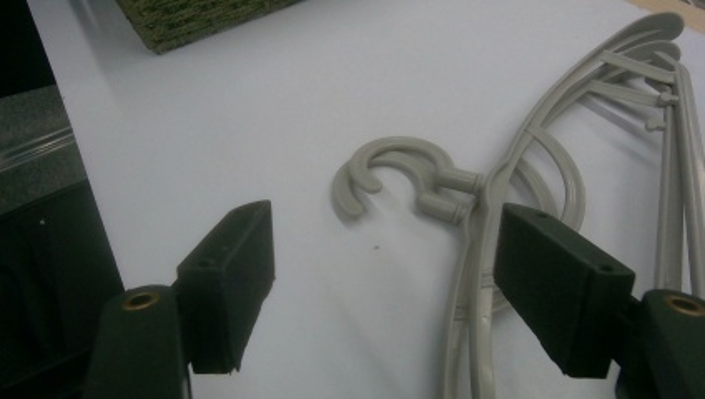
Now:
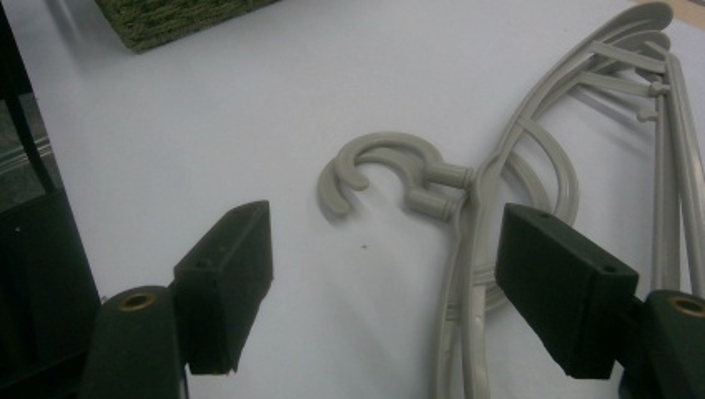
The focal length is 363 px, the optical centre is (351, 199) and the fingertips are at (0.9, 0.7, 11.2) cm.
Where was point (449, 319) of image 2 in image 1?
[457, 319]
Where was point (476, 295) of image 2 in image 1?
[484, 296]
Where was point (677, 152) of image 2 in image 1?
[683, 162]
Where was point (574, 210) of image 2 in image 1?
[580, 216]
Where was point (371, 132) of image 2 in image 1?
[384, 136]
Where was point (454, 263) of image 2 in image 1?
[463, 265]
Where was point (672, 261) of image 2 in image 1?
[675, 269]
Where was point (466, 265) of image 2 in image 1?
[475, 267]
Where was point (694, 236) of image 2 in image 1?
[696, 242]
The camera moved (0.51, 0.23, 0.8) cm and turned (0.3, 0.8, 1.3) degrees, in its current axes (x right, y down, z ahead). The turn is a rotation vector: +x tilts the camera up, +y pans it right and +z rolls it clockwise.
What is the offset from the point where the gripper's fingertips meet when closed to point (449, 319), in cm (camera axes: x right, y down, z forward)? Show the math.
In image 1: (457, 319)
Lens distortion: small
Corrected for the turn = (457, 319) rotated by (-0.3, -0.8, -1.3) degrees = (454, 318)
Parallax in x = 454 - 449 = 5 px, too small to triangulate
Depth: about 17.2 cm
Right of the camera = (x - centre x) * depth / focal length = (449 - 351) * 17.2 / 363 = 4.6 cm
Down from the camera = (y - centre y) * depth / focal length = (319 - 199) * 17.2 / 363 = 5.7 cm
From the fingertips = (right, down, depth) - fingertips = (4.6, 5.7, 17.2) - (0.9, 0.7, 11.2) = (3.7, 5.0, 6.0) cm
Between the fingers? no
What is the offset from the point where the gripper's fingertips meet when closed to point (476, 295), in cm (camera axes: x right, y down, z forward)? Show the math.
In image 1: (484, 296)
Lens distortion: small
Corrected for the turn = (484, 296) rotated by (-0.3, -0.8, -1.3) degrees = (481, 295)
Parallax in x = 481 - 476 = 5 px, too small to triangulate
Depth: about 16.7 cm
Right of the camera = (x - centre x) * depth / focal length = (476 - 351) * 16.7 / 363 = 5.8 cm
Down from the camera = (y - centre y) * depth / focal length = (295 - 199) * 16.7 / 363 = 4.4 cm
From the fingertips = (right, down, depth) - fingertips = (5.8, 4.4, 16.7) - (0.9, 0.7, 11.2) = (4.9, 3.7, 5.5) cm
Between the fingers? no
